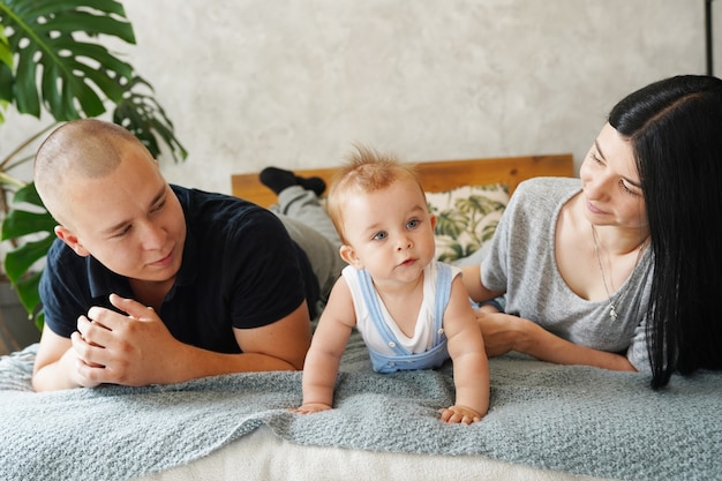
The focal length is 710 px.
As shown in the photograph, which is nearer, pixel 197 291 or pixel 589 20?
pixel 197 291

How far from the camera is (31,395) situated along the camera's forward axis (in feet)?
4.48

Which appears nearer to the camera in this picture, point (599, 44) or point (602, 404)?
point (602, 404)

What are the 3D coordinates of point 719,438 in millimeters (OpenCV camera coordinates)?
(535, 296, 1058)

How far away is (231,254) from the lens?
54.2 inches

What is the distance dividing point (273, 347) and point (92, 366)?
13.3 inches

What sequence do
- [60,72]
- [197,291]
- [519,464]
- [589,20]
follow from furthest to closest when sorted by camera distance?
[589,20], [60,72], [197,291], [519,464]

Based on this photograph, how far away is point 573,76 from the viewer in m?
2.87

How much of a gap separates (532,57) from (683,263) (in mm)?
1815

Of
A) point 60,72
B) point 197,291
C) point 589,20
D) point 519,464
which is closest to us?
point 519,464

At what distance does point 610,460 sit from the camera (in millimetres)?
1042

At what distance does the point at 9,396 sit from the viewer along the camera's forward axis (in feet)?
4.53

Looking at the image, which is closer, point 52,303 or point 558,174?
point 52,303

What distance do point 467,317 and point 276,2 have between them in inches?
80.6

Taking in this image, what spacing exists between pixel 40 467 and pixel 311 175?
6.60ft

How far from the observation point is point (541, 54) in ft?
9.39

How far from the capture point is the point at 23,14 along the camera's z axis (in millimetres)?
2094

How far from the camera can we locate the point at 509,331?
4.81ft

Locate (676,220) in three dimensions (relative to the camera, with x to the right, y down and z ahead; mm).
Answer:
(538, -33, 1208)

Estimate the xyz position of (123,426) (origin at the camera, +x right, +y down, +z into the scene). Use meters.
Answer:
(-0.39, 0.30, 1.16)

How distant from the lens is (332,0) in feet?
9.52

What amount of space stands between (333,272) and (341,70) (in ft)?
3.63

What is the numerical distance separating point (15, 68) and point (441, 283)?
1675mm
